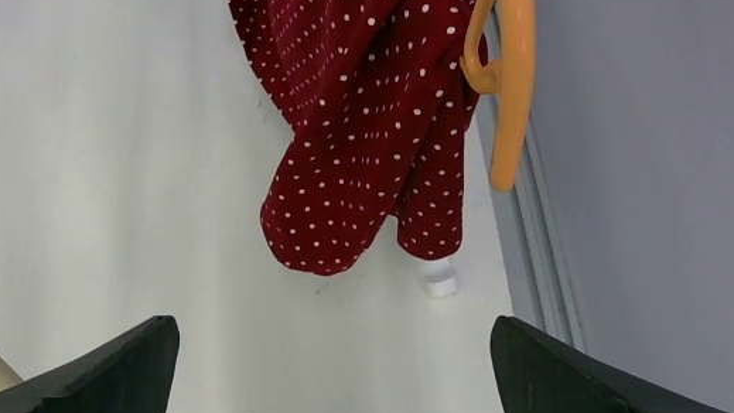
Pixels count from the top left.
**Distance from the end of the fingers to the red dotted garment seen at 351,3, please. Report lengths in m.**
0.173

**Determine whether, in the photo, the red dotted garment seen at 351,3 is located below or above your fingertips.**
above

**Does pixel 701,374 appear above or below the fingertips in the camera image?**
below

